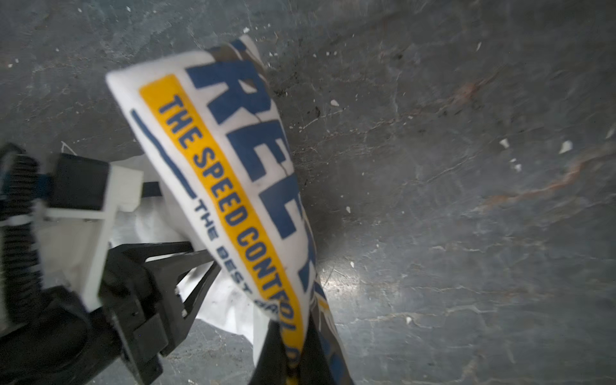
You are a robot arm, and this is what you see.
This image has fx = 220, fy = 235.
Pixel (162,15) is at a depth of 9.5in.
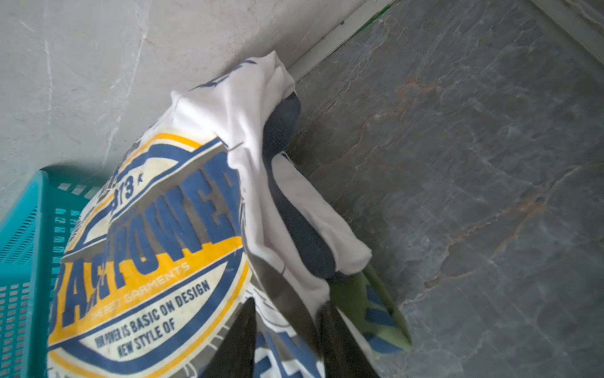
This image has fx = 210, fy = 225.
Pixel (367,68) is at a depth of 7.0in.
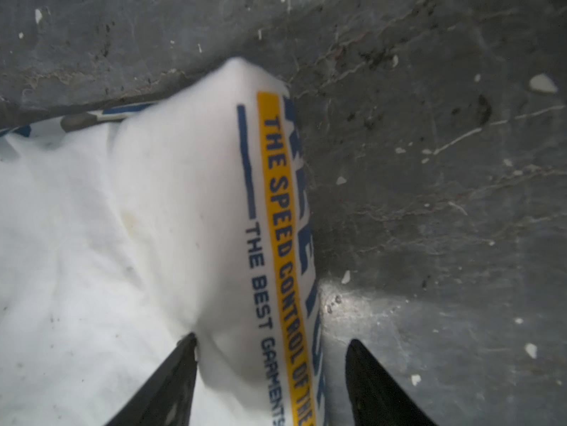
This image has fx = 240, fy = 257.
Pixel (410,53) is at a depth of 3.7in.
